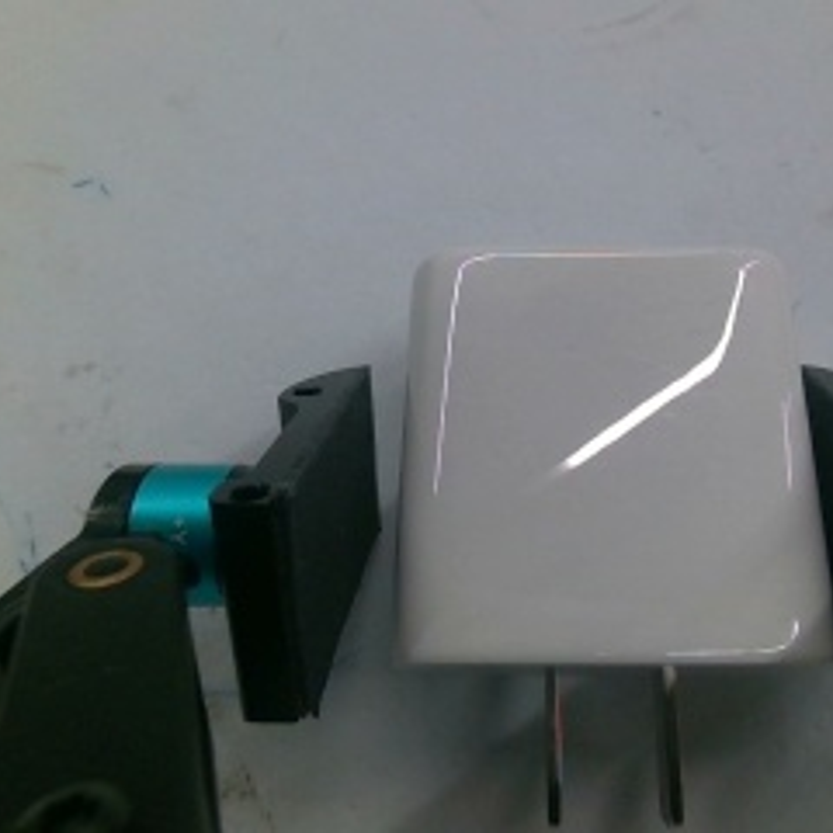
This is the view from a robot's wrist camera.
1. Depth of the glossy white plug-in charger from the viewer?
~0.071 m
2. Let's figure out how wide the glossy white plug-in charger is.
~0.041 m
